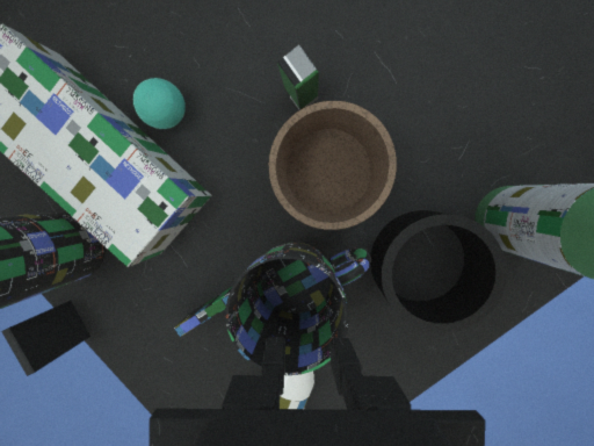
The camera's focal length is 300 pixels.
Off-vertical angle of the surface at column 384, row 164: 3°
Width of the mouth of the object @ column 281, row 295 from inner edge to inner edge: 7.7cm
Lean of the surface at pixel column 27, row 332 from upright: 0°
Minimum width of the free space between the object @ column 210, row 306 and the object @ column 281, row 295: 1.2cm
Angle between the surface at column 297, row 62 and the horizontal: 0°
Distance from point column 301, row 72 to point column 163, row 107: 11.5cm
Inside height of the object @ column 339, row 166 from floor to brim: 5.9cm
